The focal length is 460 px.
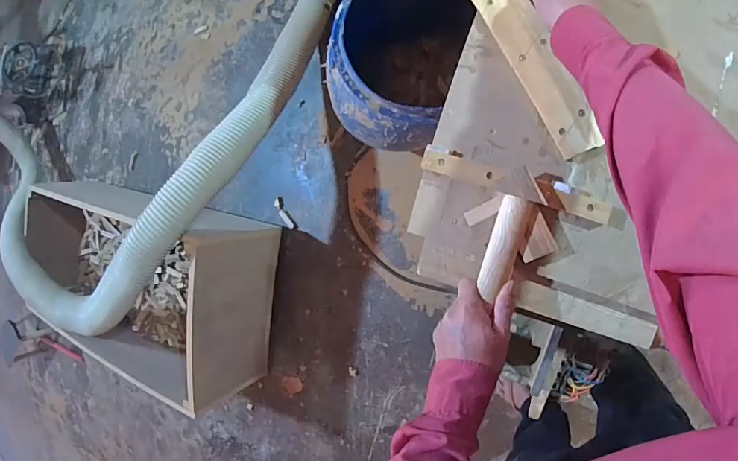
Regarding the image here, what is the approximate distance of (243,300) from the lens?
4.717 feet

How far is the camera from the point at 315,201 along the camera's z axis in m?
1.62

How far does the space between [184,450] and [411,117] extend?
204.4 cm

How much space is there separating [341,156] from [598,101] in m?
1.26

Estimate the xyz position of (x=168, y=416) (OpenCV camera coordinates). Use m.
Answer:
(-1.071, 0.851, 2.034)

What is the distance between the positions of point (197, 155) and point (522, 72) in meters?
0.94

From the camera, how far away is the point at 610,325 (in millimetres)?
530

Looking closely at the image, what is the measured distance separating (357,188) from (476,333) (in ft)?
3.53

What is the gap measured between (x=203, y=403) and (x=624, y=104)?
136.9 cm

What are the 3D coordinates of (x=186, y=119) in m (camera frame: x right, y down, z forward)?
(-0.840, -0.503, 1.905)

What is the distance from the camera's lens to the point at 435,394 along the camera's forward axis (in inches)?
19.93

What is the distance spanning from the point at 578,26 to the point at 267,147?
139.7 cm

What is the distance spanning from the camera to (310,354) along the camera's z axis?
65.96 inches

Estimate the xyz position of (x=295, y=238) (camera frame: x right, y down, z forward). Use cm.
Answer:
(-26.8, 2.5, 166.3)

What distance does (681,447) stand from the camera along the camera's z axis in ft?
0.71

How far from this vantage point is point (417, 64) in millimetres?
1289

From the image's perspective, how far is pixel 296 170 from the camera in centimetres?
164.5

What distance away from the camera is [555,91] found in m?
0.52
